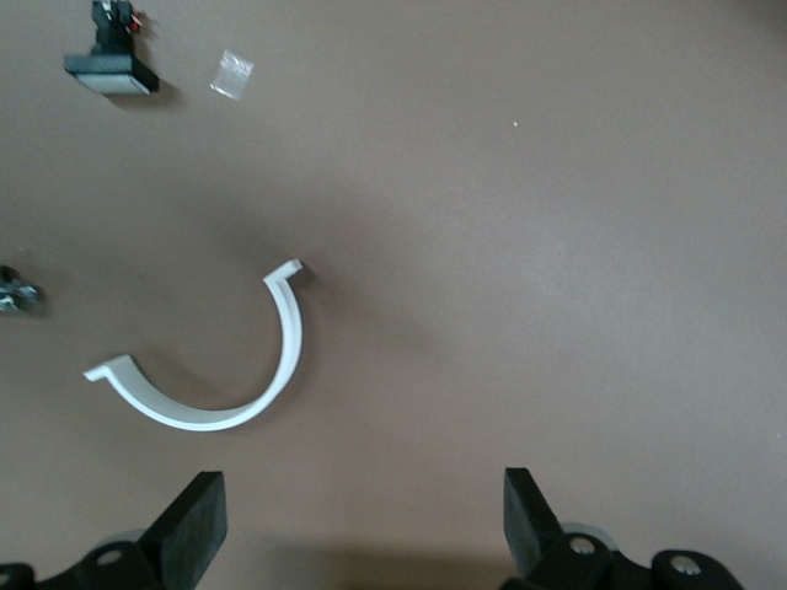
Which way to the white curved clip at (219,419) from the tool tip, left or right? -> left
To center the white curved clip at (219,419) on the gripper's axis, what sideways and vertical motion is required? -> 0.134 meters to the left, then 0.053 meters down.
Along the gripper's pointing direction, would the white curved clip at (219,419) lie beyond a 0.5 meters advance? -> No.
